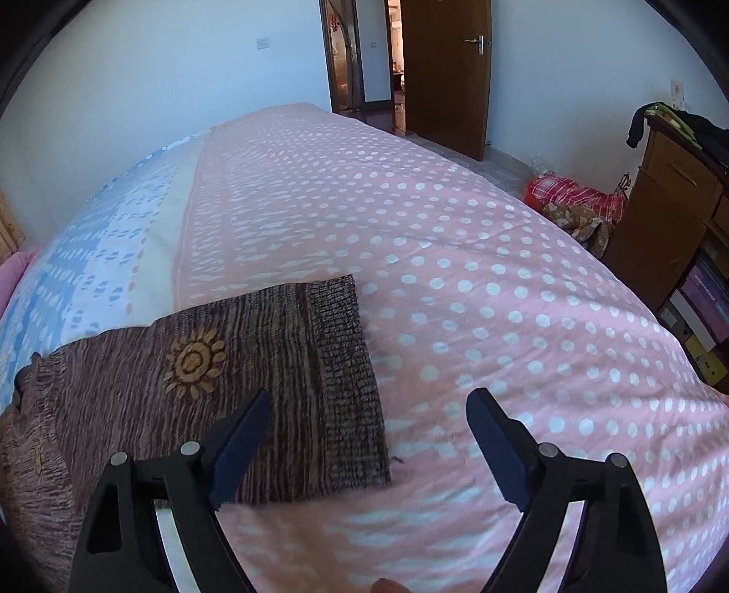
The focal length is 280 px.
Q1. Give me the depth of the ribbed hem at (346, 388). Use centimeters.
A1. 14.3 centimeters.

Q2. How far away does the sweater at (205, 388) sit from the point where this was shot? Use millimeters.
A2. 151 millimeters.

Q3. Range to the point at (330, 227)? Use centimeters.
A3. 23.7 centimeters.

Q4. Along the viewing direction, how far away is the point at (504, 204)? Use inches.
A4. 9.7 inches.

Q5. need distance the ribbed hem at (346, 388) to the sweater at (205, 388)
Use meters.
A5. 0.092 meters.

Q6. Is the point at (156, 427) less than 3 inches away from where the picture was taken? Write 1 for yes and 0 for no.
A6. 0

